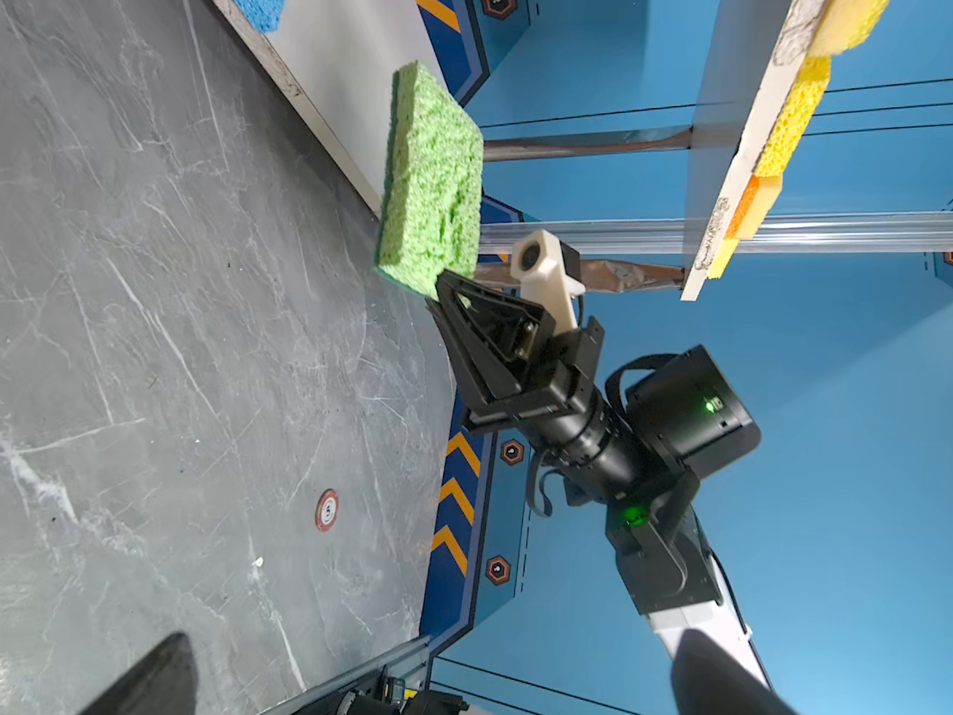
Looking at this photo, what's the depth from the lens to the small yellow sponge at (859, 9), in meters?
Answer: 0.210 meters
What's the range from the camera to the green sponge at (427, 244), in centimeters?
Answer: 28.2 centimeters
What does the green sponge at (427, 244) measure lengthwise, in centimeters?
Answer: 11.5 centimeters
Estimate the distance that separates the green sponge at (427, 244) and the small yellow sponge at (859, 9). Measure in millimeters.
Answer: 214 millimeters
